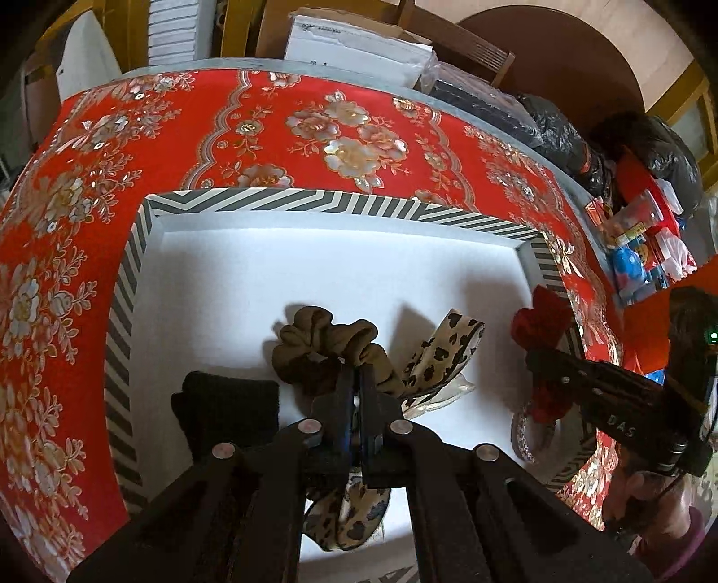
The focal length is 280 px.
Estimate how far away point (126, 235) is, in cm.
13.7
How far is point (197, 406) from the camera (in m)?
0.098
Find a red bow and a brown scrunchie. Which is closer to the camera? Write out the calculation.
Red bow: pixel (539, 326), depth ≈ 18.3 cm
Brown scrunchie: pixel (313, 332), depth ≈ 13.6 cm
Comparison: 13.6 < 18.3
Answer: brown scrunchie
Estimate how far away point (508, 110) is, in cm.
43.8
